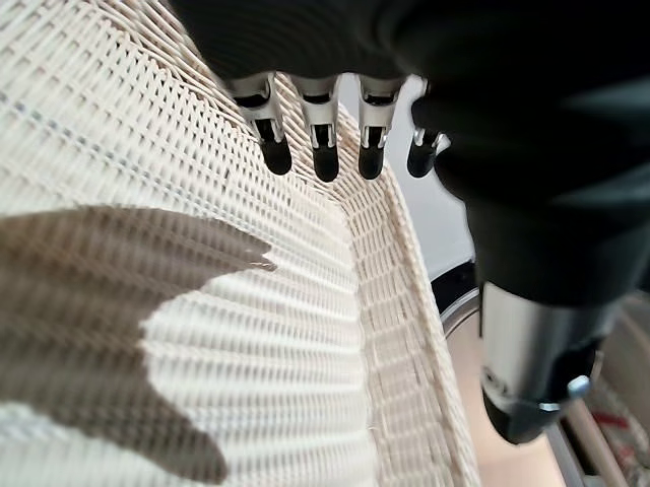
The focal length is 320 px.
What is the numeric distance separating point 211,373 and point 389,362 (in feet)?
0.52

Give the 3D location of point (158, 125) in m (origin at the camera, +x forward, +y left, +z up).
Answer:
(0.187, 0.101, 0.080)

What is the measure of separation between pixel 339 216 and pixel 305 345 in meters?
0.15

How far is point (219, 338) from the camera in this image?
0.553 feet

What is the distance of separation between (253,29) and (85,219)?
11.5 cm

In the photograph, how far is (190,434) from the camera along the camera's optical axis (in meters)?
0.14

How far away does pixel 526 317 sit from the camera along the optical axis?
0.06m

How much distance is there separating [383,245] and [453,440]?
17.1 centimetres

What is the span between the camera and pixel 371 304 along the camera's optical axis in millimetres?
293

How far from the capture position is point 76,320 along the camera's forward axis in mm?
120

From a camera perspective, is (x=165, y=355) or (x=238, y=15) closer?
(x=238, y=15)

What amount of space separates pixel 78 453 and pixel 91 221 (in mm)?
89

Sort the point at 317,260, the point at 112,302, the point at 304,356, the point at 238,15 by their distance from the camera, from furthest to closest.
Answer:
1. the point at 317,260
2. the point at 304,356
3. the point at 112,302
4. the point at 238,15

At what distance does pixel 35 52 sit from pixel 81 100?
2.5cm

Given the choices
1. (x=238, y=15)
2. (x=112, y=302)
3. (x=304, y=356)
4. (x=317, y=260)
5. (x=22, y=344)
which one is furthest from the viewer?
(x=317, y=260)

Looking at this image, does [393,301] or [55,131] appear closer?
[55,131]

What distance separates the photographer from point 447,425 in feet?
0.76

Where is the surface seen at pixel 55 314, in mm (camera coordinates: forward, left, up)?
(116, 101, -19)

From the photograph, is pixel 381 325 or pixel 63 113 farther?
pixel 381 325

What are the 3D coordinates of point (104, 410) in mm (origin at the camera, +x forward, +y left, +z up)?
(117, 84, -55)

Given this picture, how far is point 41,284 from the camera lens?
0.378ft

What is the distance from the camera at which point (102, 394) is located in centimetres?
11.9

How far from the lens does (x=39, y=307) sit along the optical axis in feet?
0.37
